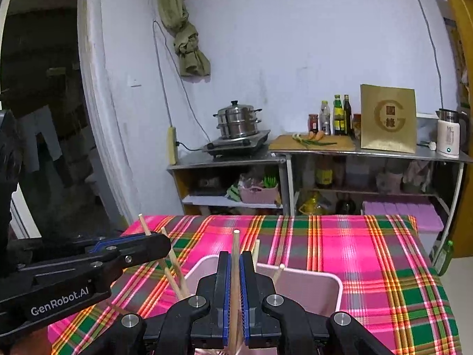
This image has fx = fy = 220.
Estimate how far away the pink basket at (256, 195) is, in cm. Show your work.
Real span ≈ 21.6 cm
Edges: (240, 195), (278, 194)
Apparent span = √((278 − 240)² + (195 − 194)²) = 38 px
Distance = focal length × real span / apparent span = 220 × 21.6 / 38 = 125.1 cm
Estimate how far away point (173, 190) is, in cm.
138.1
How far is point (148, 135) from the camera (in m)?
1.133
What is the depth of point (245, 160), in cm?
107.2
